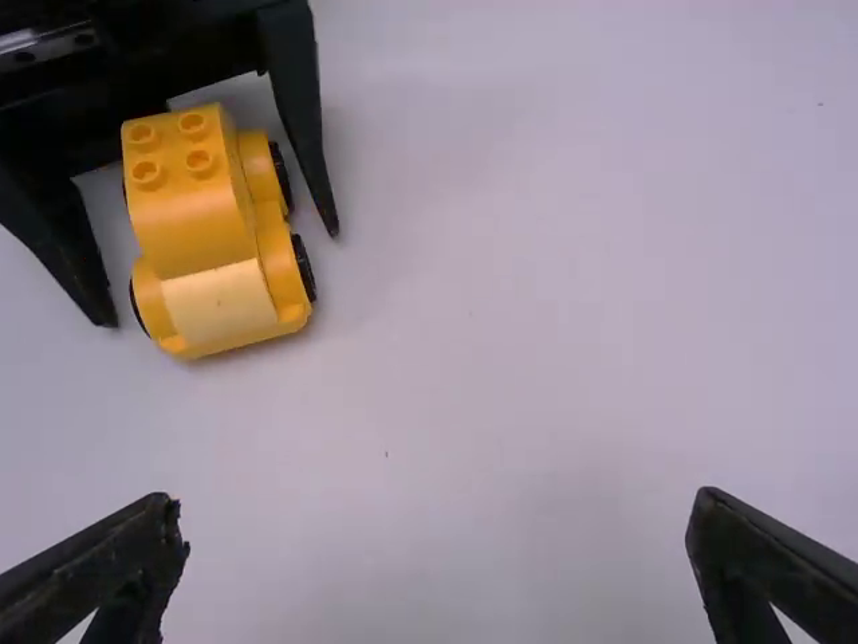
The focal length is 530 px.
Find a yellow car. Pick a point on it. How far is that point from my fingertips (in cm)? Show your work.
Where the fingertips would meet: pixel (434, 521), depth ≈ 9.5 cm
Yellow car: pixel (192, 235), depth ≈ 16.2 cm
Forward = object depth - fingertip depth = 16.2 - 9.5 = 6.7 cm
Right of the fingertips ≈ -7.4 cm
Down from the fingertips ≈ -6.3 cm
Straight-line distance = √(forward² + right² + down²) = √(6.7² + (-7.4)² + (-6.3)²) = 11.8 cm
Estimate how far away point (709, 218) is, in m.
0.231
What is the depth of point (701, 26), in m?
0.286
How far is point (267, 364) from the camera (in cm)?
19.7
